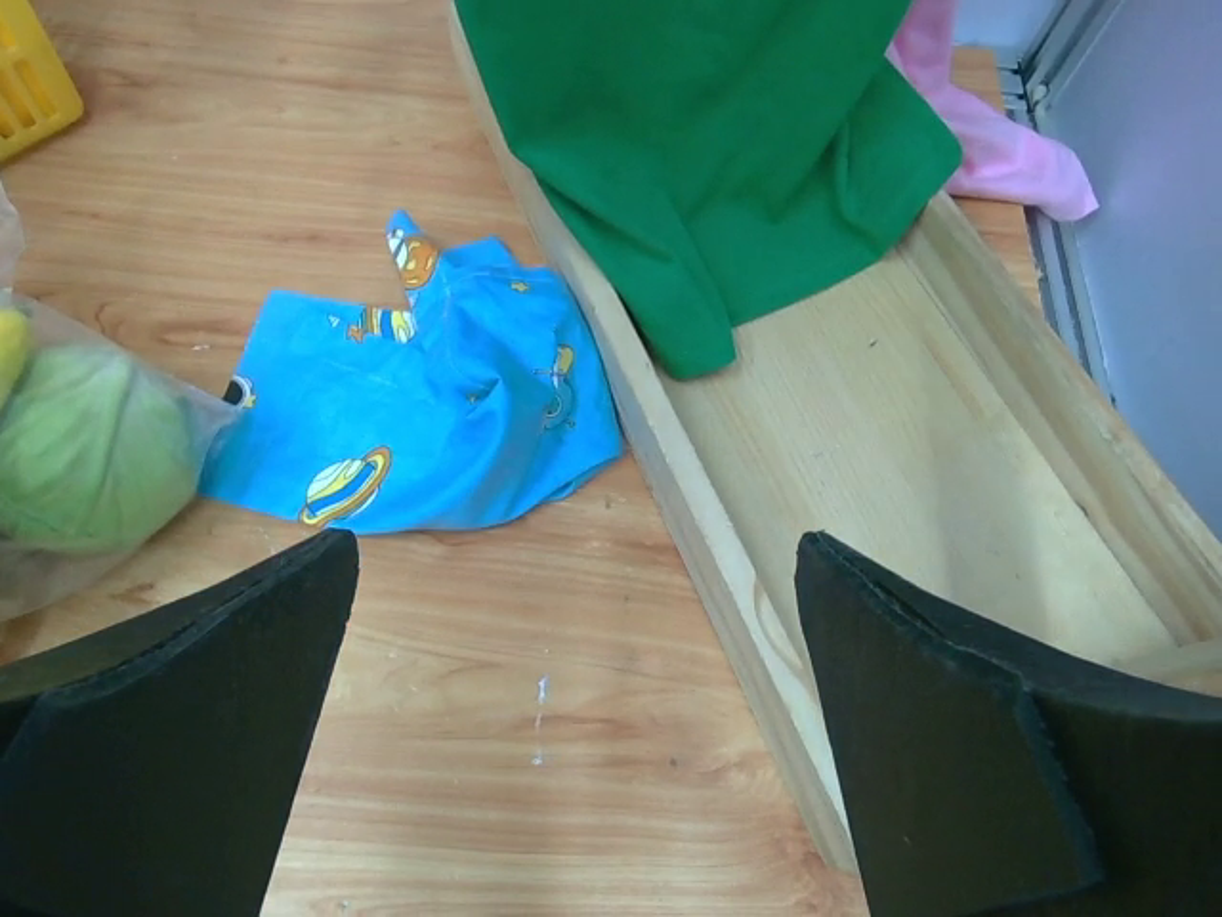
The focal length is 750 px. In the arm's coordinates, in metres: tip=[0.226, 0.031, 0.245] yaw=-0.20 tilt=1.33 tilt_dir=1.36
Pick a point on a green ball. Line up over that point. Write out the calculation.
Green ball: pixel (100, 457)
Spot straight below the gripper: (566, 710)
Error right in the picture ~ -0.212 m
Error up in the picture ~ 0.096 m
Picture right, in the arm's axes = (cos(yaw), sin(yaw)) = (cos(-0.20), sin(-0.20)) = (0.980, -0.199)
Picture up, in the arm's axes = (-sin(yaw), cos(yaw)) = (0.199, 0.980)
Move = error right * picture right + error up * picture up = -0.212 * (0.980, -0.199) + 0.096 * (0.199, 0.980) = (-0.189, 0.136) m
New position = tip + move = (0.226, 0.031) + (-0.189, 0.136) = (0.037, 0.167) m
Length of the move = sqrt((-0.189)**2 + 0.136**2) = 0.233 m
Already lined up (within 0.02 m)? 0.233 >= 0.02, so no
